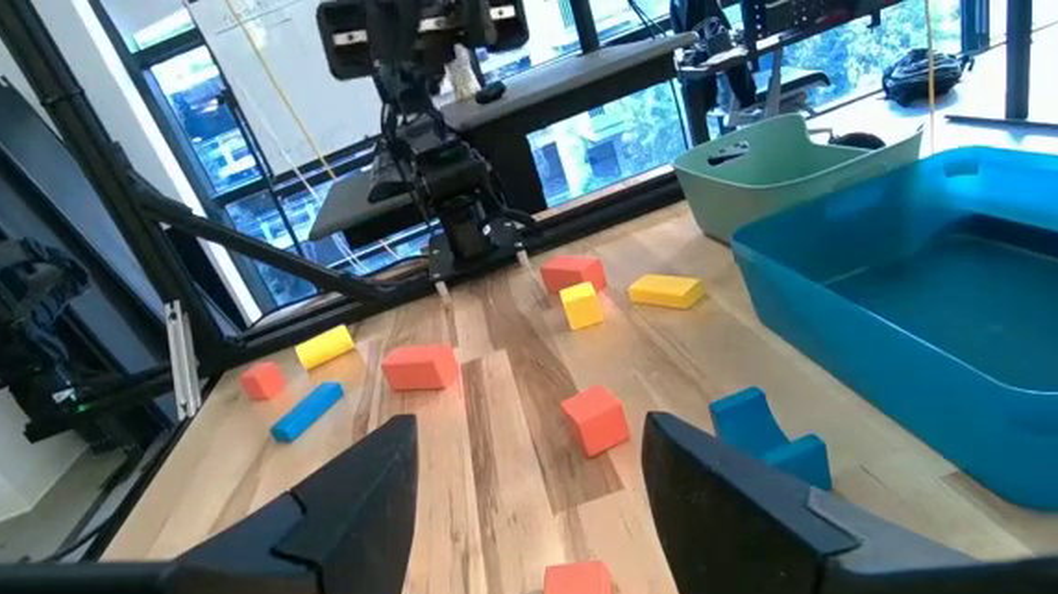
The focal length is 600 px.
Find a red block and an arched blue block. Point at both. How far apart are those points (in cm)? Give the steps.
Red block: pixel (596, 417), depth ~ 37.0 cm
Arched blue block: pixel (772, 439), depth ~ 32.2 cm
Offset in the image plane ~ 8.6 cm
Depth offset = 37.0 - 32.2 = 4.8 cm
Total distance = sqrt(offset in the image plane**2 + depth offset**2) = sqrt(8.6**2 + 4.8**2) = 9.8 cm
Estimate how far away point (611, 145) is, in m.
3.234
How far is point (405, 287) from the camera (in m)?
0.766
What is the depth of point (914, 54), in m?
3.446
